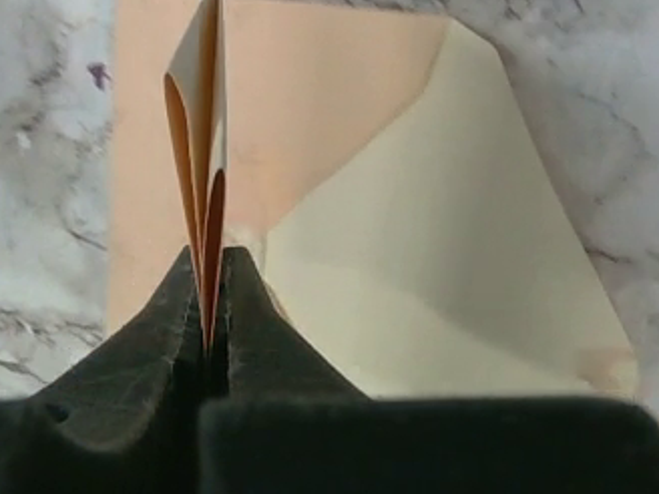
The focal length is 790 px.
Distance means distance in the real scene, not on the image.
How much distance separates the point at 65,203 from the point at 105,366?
0.210m

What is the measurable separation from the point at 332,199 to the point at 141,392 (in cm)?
16.0

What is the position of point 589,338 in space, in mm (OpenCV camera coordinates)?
(69, 24, 221)

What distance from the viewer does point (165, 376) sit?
0.283 feet

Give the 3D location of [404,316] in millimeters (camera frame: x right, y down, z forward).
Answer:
(22, 20, 240)

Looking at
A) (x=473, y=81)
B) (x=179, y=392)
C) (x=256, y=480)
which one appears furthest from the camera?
(x=473, y=81)

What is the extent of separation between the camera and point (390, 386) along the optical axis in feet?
0.817

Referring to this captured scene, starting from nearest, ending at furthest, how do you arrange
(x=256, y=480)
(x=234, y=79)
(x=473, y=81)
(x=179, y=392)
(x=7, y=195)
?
(x=256, y=480) < (x=179, y=392) < (x=473, y=81) < (x=234, y=79) < (x=7, y=195)

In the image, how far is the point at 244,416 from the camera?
0.113 feet

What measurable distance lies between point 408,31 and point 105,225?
0.432ft

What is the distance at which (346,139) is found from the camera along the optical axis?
0.231 m

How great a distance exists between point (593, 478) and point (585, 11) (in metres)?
0.184

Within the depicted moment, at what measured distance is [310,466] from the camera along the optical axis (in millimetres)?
33

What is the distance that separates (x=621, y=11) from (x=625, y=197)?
4.7 centimetres

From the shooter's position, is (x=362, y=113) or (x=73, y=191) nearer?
(x=362, y=113)

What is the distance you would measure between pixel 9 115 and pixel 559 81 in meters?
0.196

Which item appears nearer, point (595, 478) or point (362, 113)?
point (595, 478)

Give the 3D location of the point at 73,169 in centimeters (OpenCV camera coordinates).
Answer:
(-9.3, -2.8, 27.8)

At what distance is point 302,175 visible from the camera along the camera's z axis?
0.787 ft

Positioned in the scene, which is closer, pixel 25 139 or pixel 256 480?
pixel 256 480

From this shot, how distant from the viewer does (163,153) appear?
0.851 feet

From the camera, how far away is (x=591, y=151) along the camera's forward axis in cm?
20.7

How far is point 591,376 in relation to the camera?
0.734 ft
